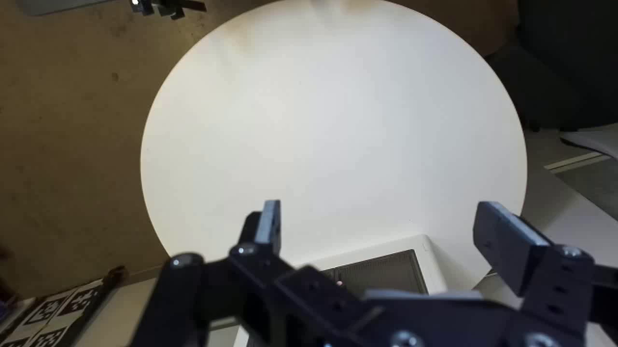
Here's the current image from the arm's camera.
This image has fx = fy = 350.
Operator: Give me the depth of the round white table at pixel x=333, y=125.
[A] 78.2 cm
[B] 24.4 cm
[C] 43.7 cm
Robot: [A]
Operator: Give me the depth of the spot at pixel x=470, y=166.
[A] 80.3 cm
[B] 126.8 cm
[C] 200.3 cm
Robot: [A]
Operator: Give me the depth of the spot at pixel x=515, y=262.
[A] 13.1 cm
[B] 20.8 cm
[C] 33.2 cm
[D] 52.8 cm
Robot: [A]
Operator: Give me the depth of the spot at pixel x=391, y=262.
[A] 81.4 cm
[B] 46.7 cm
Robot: [A]
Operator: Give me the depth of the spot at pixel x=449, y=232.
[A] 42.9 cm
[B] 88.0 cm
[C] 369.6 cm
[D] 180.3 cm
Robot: [B]
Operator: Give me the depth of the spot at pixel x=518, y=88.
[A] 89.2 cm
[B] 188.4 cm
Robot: [A]
